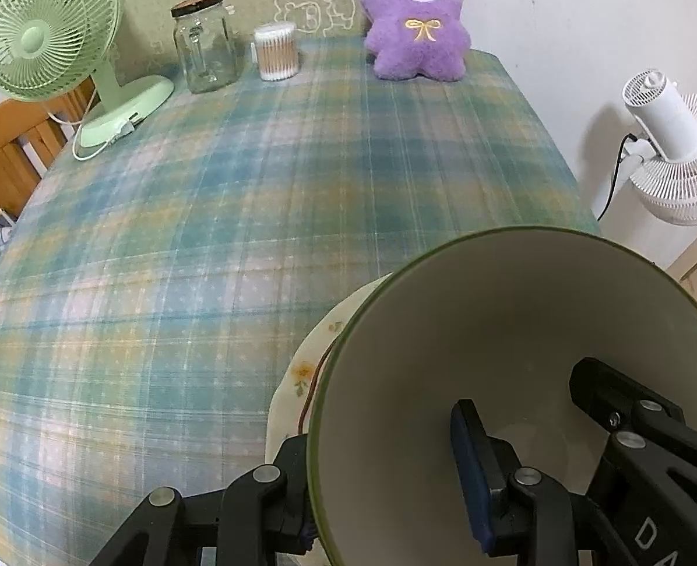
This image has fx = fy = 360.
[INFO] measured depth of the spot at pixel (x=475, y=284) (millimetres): 107
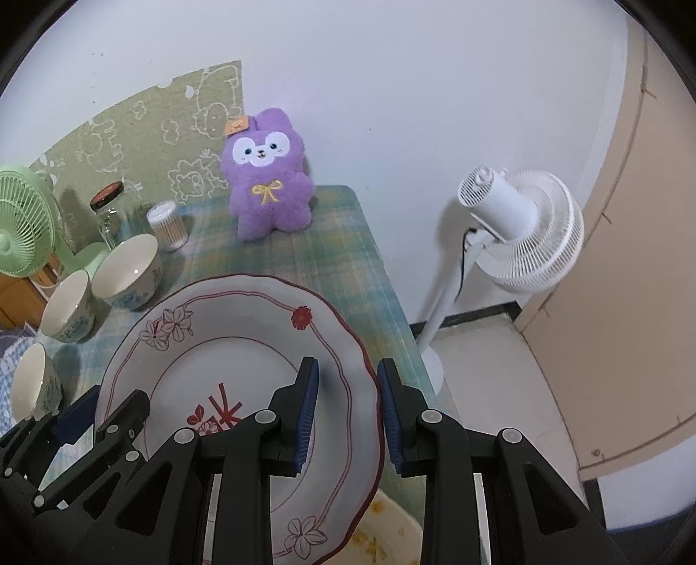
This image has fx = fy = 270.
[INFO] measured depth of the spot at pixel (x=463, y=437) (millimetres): 66
